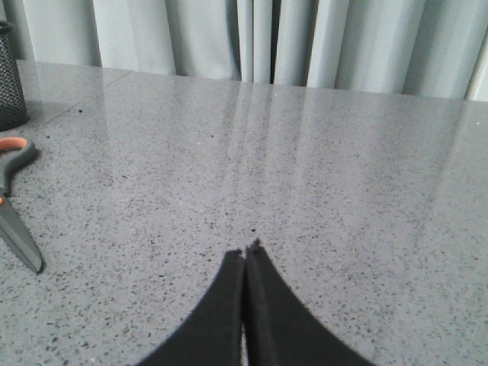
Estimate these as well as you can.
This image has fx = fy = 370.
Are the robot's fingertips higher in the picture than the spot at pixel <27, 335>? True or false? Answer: True.
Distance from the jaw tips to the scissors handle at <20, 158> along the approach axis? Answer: I'd say 20.7 centimetres.
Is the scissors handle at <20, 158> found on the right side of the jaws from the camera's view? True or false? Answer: false
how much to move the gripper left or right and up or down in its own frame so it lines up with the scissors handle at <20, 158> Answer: Move the gripper 18.8 centimetres to the left and 2.7 centimetres down.
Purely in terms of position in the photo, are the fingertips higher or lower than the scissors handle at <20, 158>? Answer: In the photo, the fingertips appear lower than the scissors handle at <20, 158>.
